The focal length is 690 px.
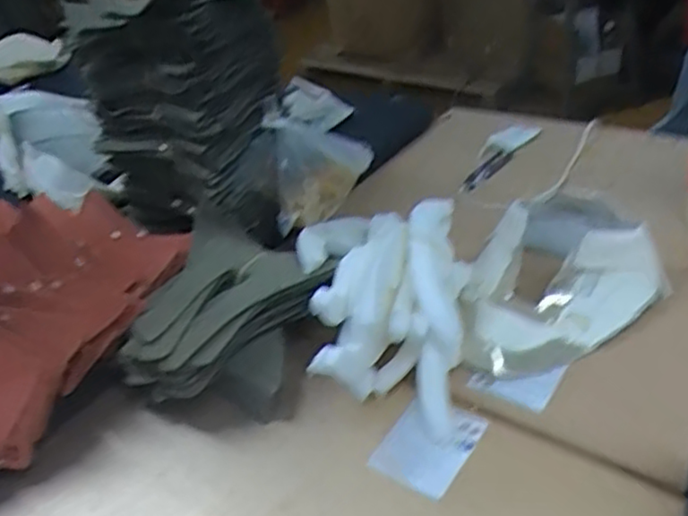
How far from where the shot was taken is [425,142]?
1.008 m

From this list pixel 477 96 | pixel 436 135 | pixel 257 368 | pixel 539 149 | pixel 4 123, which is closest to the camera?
pixel 257 368

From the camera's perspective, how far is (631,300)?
63.9cm

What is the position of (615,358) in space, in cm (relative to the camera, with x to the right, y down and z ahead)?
(24.3, 9.0, 61.5)

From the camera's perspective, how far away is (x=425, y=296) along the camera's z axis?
616mm

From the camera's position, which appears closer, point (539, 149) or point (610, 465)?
point (610, 465)

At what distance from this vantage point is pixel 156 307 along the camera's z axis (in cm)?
65.9

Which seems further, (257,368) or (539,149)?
(539,149)

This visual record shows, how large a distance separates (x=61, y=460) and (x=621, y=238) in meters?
0.559

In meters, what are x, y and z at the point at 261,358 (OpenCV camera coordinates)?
(-0.076, 0.092, 0.629)

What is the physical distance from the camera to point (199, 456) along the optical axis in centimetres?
61.6

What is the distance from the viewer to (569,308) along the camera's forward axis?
0.647 metres

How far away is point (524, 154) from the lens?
36.09 inches

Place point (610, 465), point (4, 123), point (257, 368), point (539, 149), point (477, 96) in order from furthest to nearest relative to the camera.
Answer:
point (477, 96) > point (4, 123) > point (539, 149) > point (257, 368) > point (610, 465)

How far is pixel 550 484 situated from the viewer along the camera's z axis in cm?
54.2

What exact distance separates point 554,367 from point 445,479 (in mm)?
147

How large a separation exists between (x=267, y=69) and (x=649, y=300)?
0.465 m

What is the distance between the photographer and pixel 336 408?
2.038ft

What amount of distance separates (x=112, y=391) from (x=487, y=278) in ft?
1.285

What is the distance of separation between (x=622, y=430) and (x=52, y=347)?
0.484 meters

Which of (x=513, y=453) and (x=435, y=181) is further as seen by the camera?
(x=435, y=181)

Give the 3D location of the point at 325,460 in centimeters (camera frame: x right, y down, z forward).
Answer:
(-1.6, 17.2, 58.5)

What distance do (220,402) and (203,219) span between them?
190 mm
